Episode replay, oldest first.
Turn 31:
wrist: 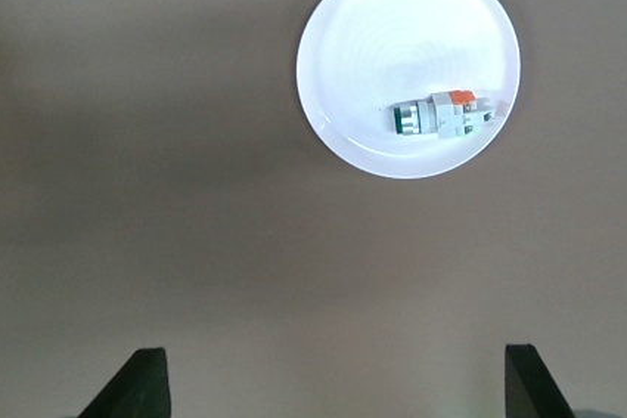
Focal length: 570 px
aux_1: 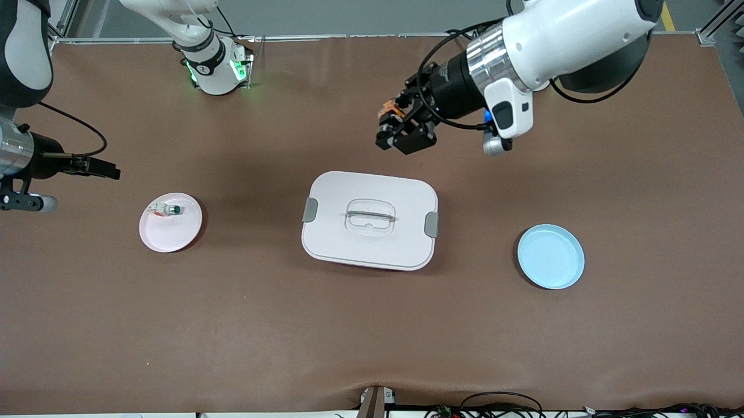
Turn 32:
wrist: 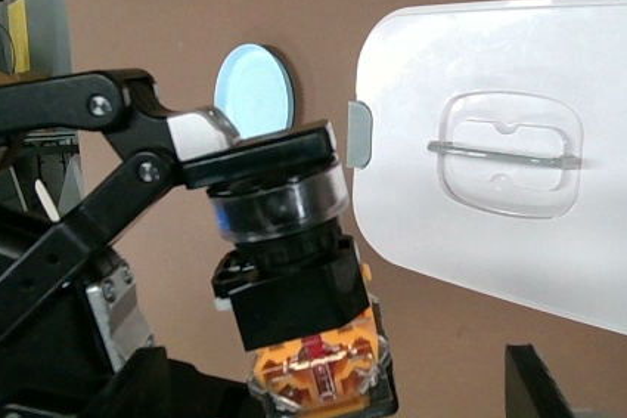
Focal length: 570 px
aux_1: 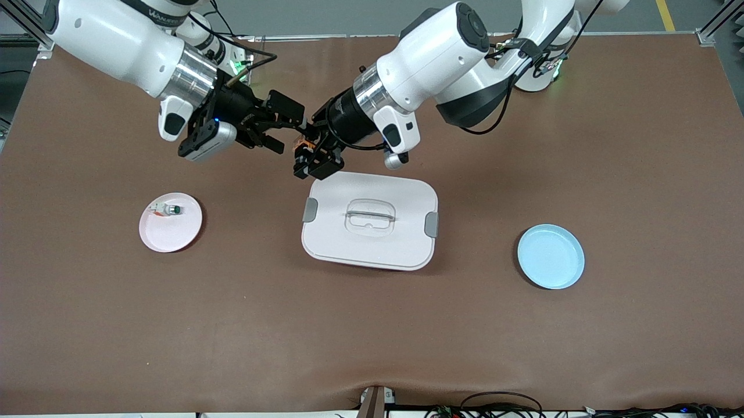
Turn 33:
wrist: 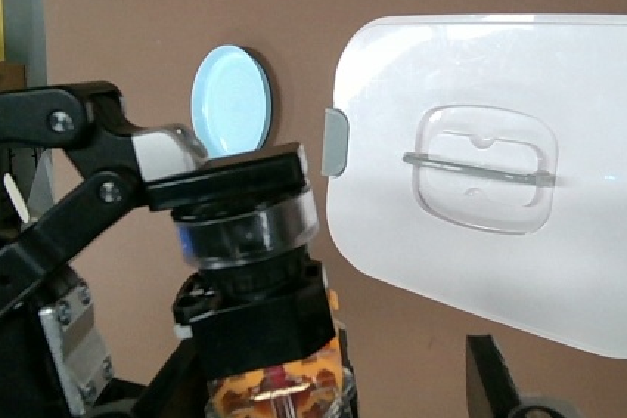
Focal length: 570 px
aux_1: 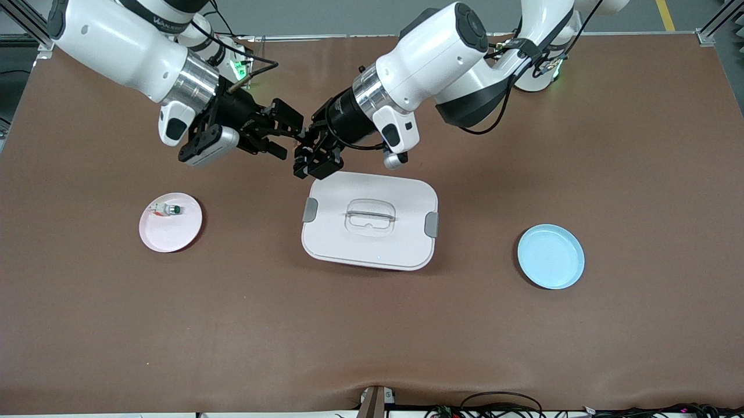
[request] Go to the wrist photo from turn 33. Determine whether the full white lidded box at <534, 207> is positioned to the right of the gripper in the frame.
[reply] Yes.
